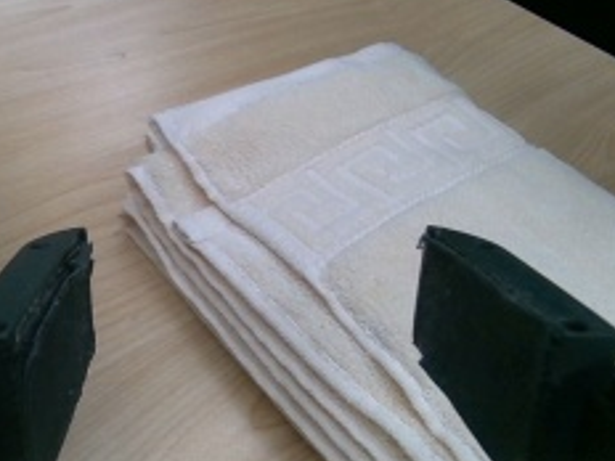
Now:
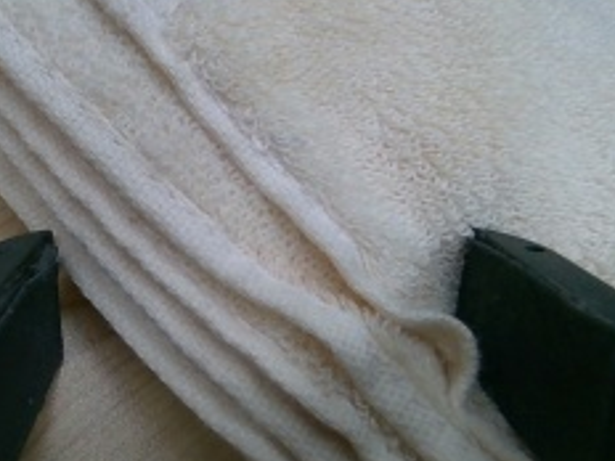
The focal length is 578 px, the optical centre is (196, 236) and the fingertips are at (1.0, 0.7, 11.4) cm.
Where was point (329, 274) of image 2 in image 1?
[405, 403]
